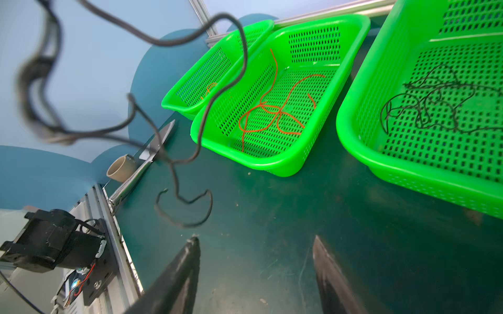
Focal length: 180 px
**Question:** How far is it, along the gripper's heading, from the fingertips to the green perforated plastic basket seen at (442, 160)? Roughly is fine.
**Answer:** 14 centimetres in the pointing direction.

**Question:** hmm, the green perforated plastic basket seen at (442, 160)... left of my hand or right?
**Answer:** For the green perforated plastic basket seen at (442, 160), it's right.

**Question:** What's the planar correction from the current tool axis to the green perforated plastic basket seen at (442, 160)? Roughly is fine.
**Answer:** The alignment correction needed for the green perforated plastic basket seen at (442, 160) in the gripper frame is 25 centimetres to the right and 3 centimetres down.

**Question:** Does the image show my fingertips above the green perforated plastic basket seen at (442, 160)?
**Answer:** No.

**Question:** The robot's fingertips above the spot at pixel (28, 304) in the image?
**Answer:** Yes.

